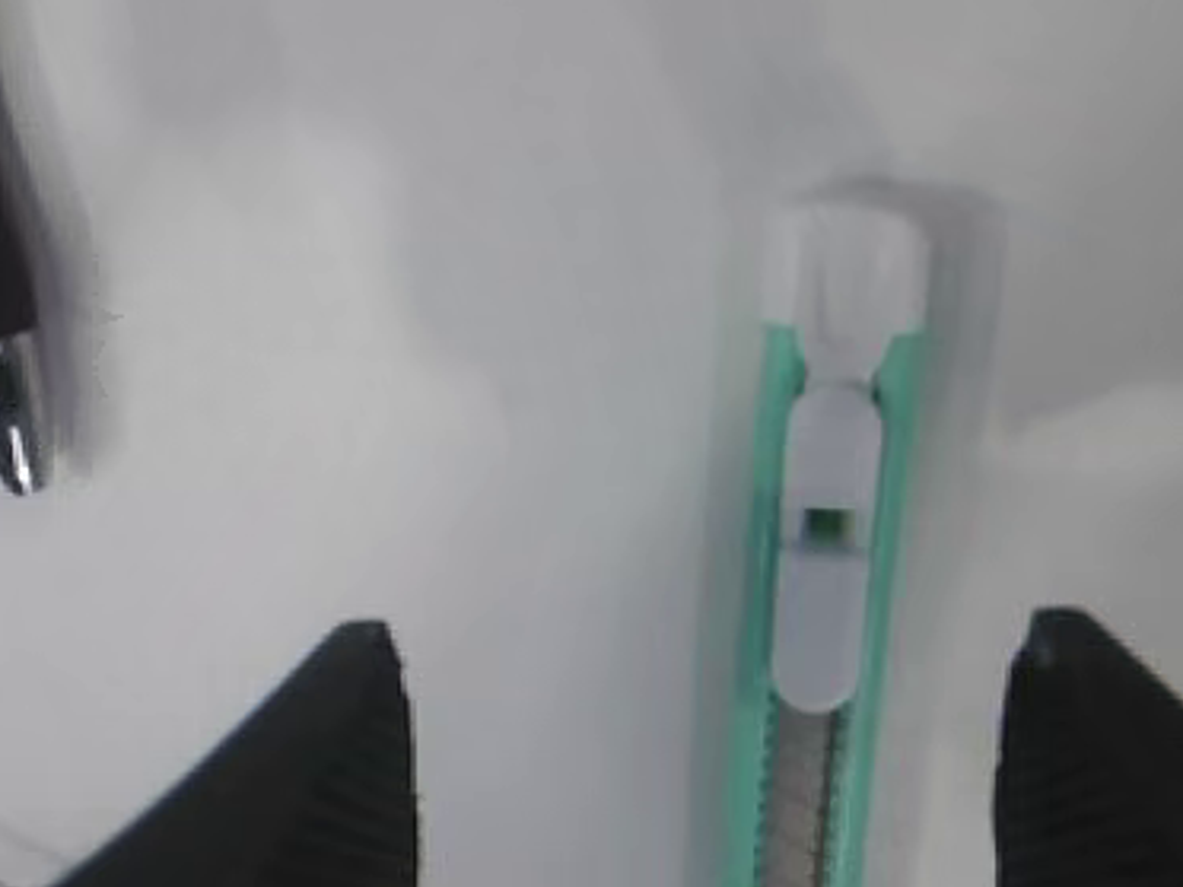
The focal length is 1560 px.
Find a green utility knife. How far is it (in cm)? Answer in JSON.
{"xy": [847, 275], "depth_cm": 14.6}
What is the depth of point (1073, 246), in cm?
15.7
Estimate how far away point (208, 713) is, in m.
0.170
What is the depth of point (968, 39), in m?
0.153
